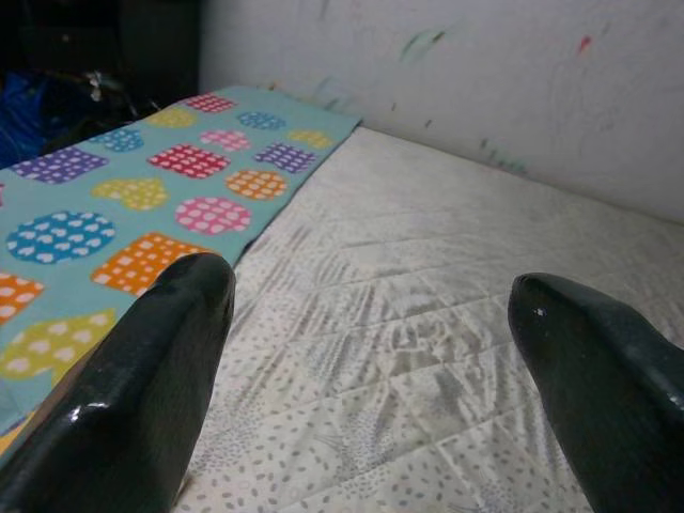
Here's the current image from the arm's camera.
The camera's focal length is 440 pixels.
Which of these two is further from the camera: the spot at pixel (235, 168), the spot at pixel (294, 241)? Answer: spot at pixel (235, 168)
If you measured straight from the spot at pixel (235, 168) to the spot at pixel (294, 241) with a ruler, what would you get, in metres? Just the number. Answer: 0.271
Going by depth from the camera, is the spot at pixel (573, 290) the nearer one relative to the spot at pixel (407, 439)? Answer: Yes
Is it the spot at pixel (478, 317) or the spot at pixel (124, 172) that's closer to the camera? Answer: spot at pixel (478, 317)
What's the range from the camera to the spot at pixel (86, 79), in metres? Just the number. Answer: 1.139
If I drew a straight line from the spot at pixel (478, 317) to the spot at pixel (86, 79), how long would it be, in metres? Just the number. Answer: 1.172
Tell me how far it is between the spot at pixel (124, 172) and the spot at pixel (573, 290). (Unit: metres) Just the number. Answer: 0.882
